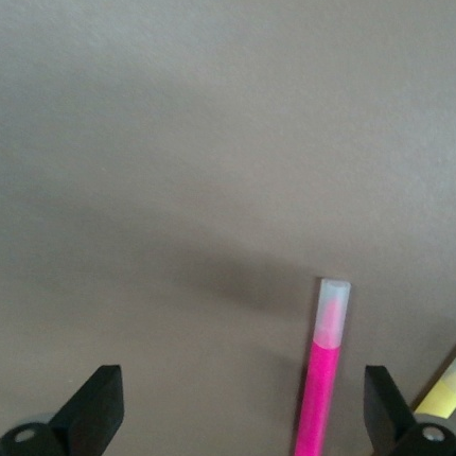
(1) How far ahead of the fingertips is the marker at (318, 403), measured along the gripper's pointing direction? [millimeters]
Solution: About 67 millimeters
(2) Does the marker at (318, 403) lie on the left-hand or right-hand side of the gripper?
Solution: Right
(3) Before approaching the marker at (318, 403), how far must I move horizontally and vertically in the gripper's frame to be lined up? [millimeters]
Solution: 38 millimeters right, 39 millimeters down
